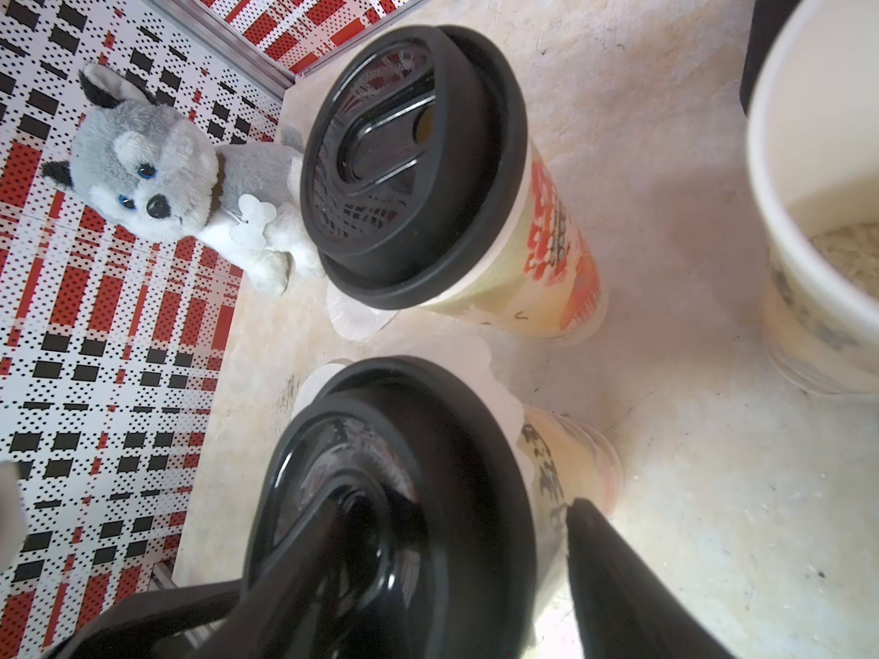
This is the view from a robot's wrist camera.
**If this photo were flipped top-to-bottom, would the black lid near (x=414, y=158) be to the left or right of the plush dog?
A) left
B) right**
B

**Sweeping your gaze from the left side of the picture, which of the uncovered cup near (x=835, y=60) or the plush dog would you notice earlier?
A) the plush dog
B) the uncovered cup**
A

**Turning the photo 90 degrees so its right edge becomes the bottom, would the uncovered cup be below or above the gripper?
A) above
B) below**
B

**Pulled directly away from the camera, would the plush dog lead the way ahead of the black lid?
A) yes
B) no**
A

